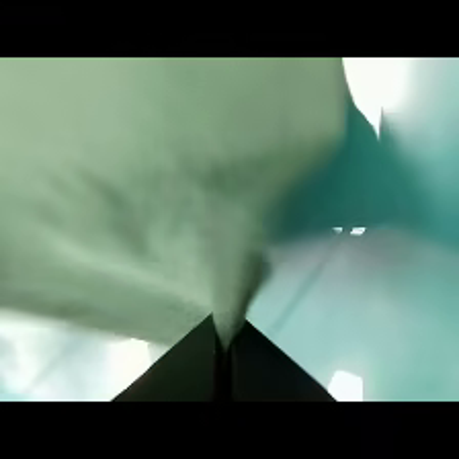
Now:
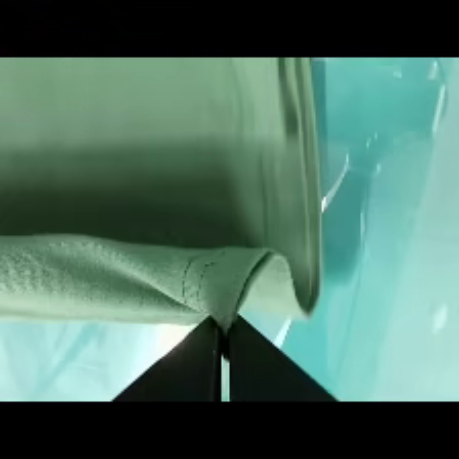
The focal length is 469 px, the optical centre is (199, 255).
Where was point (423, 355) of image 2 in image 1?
out of view
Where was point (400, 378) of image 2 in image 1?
out of view
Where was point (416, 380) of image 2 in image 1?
out of view
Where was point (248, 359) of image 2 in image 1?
on the gripper
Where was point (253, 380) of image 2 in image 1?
on the gripper
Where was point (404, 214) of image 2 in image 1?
out of view
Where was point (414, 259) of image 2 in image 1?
out of view
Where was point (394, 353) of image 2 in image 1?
out of view
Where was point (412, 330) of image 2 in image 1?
out of view
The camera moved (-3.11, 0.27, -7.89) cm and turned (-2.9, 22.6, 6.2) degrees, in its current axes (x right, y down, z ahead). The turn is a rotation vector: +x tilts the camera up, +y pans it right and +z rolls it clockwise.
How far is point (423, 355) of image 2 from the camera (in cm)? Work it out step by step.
Match in image 1: out of view, so can't triangulate
Estimated depth ≈ 28.6 cm
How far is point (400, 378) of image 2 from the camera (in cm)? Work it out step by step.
Match in image 1: out of view, so can't triangulate
Estimated depth ≈ 29.8 cm
